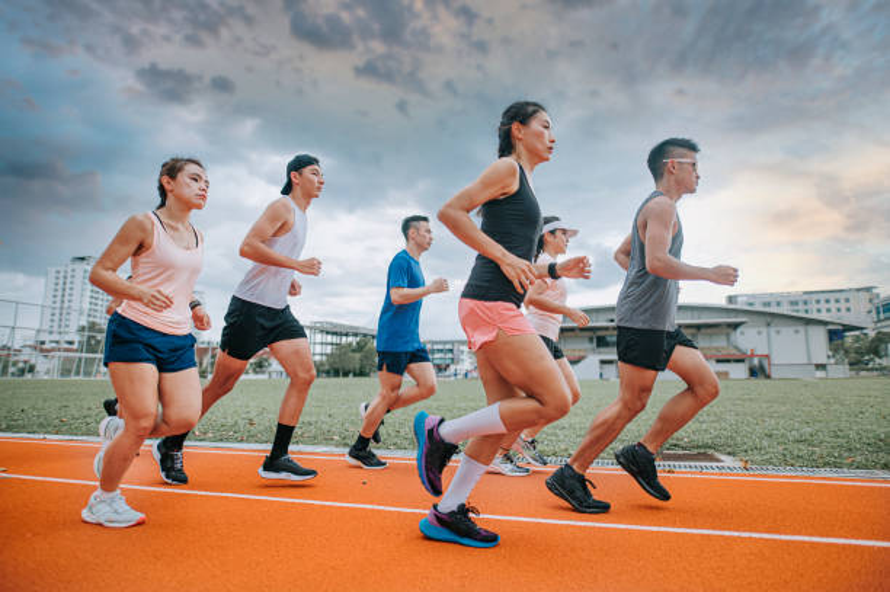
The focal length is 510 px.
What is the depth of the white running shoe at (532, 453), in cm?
490.2
